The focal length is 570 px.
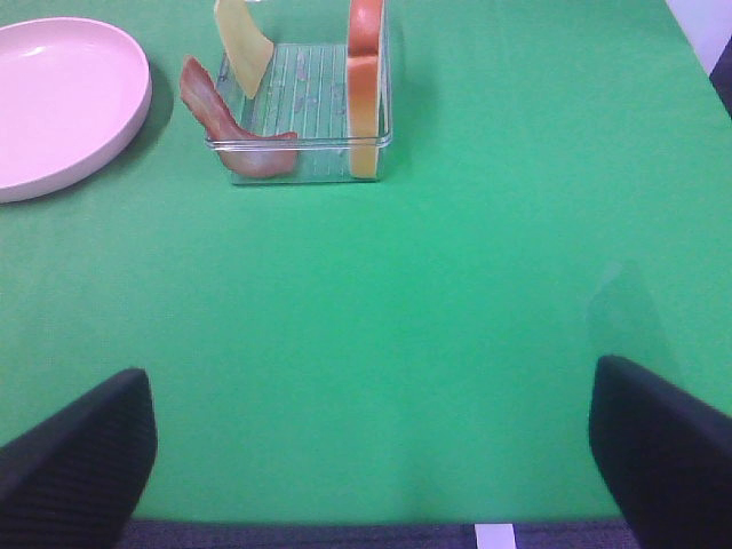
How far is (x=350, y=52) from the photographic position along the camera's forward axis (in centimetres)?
35.4

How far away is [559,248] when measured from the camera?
0.396 m

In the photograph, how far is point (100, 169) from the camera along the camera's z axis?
453 millimetres

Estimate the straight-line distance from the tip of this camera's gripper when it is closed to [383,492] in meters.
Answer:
0.215

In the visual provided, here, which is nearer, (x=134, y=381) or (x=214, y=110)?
(x=134, y=381)

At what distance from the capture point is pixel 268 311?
0.377 m

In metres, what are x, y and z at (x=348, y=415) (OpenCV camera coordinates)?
(-0.010, 0.095, 0.336)

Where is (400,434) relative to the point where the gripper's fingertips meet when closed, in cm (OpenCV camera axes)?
(2.0, 7.2, 20.8)

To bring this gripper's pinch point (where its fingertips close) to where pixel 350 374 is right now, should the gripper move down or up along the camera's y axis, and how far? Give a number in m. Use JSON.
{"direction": "down", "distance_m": 0.042}

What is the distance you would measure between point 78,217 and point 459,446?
12.41 inches

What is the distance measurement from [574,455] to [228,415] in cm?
19.8

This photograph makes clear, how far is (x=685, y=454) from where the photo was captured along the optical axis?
9.0cm

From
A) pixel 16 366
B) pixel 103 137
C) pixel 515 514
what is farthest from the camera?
pixel 103 137

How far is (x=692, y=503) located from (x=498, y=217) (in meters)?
0.334

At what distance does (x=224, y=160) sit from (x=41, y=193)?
141 millimetres

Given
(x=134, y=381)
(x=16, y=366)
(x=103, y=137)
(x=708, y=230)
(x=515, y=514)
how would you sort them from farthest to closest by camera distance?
(x=103, y=137)
(x=708, y=230)
(x=16, y=366)
(x=515, y=514)
(x=134, y=381)

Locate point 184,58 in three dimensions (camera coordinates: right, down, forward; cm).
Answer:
(-16.6, -17.9, 52.8)

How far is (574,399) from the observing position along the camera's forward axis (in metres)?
0.336

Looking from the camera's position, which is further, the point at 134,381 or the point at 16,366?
the point at 16,366

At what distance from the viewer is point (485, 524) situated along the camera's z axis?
0.995ft

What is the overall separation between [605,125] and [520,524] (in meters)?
0.313

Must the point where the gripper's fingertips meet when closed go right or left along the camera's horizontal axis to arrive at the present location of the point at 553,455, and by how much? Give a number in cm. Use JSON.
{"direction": "right", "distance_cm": 10.3}

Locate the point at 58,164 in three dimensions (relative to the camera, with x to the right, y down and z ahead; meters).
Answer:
(-0.238, -0.070, 0.447)

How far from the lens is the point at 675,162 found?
43.6 cm

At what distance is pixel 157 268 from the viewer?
40.0 centimetres

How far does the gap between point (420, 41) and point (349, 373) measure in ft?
1.080

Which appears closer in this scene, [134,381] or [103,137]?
[134,381]
